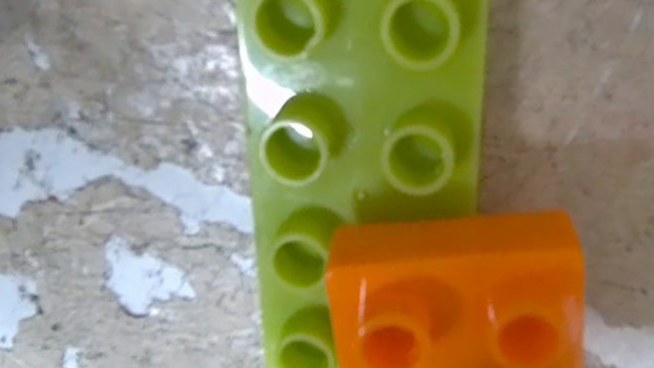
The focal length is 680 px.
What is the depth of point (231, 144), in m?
0.10
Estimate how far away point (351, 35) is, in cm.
8.4
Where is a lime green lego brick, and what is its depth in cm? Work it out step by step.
Location: (363, 22)
Endpoints: (248, 158), (479, 169)
Apparent size = sqrt((479 - 248)^2 + (169 - 158)^2) = 231 px
Actual size: about 3.0 cm
Depth = focal length * actual size / apparent size = 680 * 3.0 / 231 = 8.8 cm
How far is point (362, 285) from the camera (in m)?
0.09
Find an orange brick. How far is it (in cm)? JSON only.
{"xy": [456, 298], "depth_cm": 8.5}
